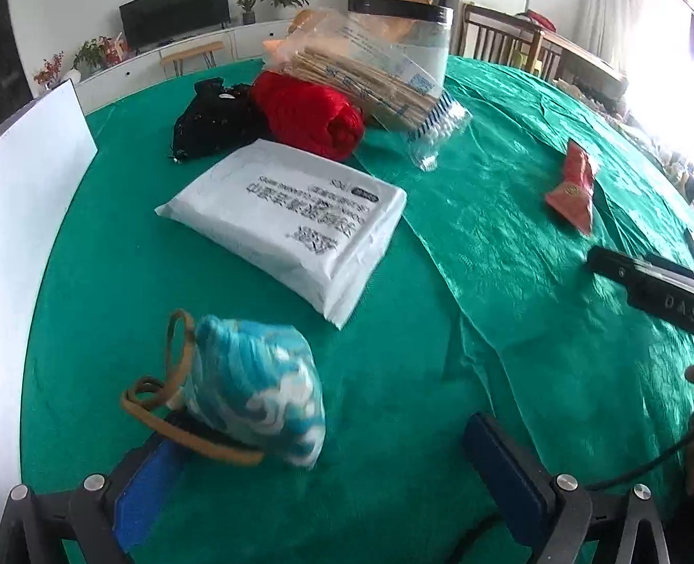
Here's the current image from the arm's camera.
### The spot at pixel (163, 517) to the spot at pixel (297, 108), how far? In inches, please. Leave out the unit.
8.6

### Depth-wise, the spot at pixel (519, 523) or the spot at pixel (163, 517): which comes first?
spot at pixel (519, 523)

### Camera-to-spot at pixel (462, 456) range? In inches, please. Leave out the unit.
4.0

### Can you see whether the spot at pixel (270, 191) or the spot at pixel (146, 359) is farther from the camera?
spot at pixel (270, 191)

